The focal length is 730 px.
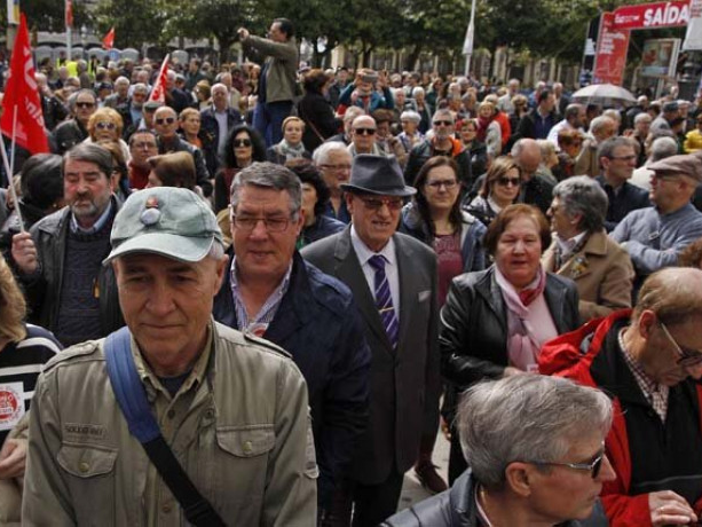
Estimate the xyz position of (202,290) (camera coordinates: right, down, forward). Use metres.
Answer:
(-0.36, 0.07, 1.75)

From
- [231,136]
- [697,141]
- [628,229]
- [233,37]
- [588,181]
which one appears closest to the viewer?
[588,181]

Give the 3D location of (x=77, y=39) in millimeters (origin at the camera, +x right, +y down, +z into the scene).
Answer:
(-19354, -15848, 50518)

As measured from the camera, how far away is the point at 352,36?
29.9 m

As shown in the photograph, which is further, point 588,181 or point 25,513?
point 588,181

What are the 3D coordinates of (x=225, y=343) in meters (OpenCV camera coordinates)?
(-0.31, 0.20, 1.79)

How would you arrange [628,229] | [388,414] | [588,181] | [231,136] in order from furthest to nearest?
[231,136] > [628,229] > [588,181] > [388,414]

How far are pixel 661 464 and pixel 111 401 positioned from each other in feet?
6.13

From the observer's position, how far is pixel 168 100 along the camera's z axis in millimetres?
12289

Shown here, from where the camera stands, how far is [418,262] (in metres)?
3.55

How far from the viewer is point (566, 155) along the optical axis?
8.66 m

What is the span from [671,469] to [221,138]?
841 cm

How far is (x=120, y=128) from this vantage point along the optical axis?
7360 millimetres

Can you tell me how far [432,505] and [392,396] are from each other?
4.55ft

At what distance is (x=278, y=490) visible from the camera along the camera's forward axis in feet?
5.65

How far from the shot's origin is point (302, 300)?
2750 mm

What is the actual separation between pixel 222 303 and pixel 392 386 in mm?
992

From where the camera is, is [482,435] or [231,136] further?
[231,136]

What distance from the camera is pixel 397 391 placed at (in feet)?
11.2

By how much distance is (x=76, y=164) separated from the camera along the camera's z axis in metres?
3.92

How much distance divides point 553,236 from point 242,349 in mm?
3148

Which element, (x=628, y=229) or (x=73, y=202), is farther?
(x=628, y=229)

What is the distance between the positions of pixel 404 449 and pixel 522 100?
40.8 ft
